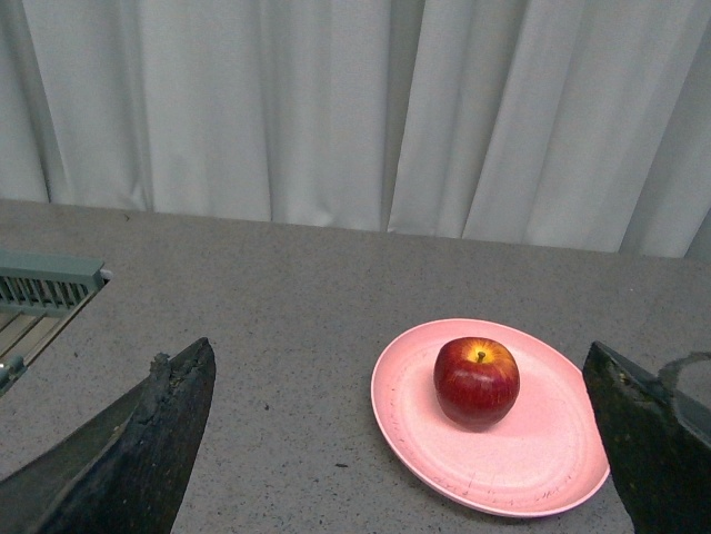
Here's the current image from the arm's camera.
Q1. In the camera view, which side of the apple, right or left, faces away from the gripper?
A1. right

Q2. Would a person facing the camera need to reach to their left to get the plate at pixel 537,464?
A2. yes

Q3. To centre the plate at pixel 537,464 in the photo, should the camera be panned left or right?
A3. right

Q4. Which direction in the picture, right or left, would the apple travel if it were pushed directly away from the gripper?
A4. right

